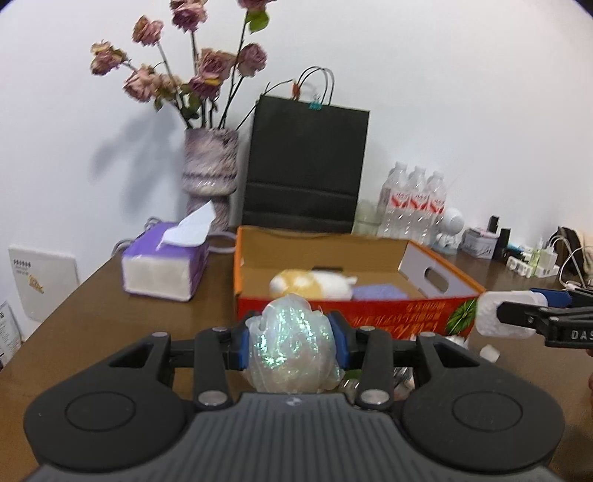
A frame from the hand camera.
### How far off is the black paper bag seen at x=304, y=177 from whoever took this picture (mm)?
~594 millimeters

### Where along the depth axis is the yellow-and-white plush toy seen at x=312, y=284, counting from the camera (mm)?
~326 millimeters

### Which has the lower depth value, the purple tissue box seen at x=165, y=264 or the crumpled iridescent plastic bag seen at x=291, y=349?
the crumpled iridescent plastic bag

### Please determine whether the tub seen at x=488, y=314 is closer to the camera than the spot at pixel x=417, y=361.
nope

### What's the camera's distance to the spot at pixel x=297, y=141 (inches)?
~22.5 inches

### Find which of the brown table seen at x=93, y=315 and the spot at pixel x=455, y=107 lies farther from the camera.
the spot at pixel x=455, y=107

